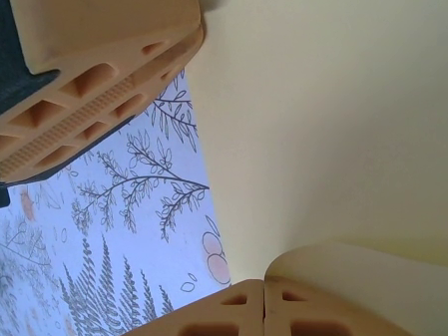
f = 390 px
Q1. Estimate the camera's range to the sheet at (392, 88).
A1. 6.6 cm

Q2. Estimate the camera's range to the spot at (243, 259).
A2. 10.8 cm

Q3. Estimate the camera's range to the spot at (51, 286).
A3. 26.2 cm

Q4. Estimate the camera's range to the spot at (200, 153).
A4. 11.1 cm

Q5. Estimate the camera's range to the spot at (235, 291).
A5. 8.4 cm

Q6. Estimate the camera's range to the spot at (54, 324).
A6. 27.9 cm

